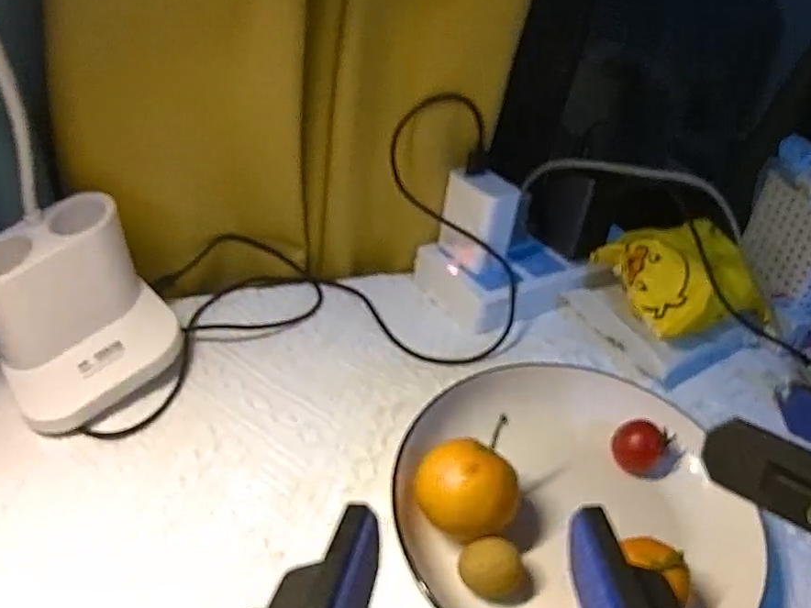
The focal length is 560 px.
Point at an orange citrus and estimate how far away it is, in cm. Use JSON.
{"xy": [465, 487], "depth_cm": 21.3}
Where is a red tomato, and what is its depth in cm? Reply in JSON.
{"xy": [638, 446], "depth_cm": 27.4}
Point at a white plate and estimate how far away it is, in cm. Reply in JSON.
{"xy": [562, 413], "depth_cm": 29.8}
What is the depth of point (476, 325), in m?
0.352
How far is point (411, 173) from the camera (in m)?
0.332
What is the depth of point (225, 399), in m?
0.274
